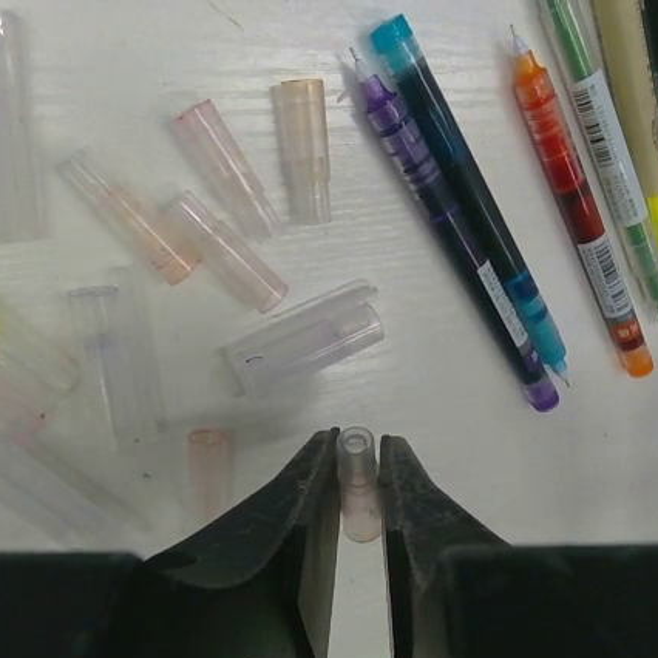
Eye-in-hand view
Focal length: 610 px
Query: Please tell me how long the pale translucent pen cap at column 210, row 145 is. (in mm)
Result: 32 mm end to end.
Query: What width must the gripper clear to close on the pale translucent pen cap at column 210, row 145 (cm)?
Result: roughly 1.0 cm
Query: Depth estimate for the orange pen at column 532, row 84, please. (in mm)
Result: 160 mm from the camera.
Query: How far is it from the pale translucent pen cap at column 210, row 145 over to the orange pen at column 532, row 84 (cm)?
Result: It comes to 8.6 cm.
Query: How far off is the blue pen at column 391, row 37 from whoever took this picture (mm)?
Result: Approximately 142 mm.
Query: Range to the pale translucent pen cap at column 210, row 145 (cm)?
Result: Around 13.7 cm.
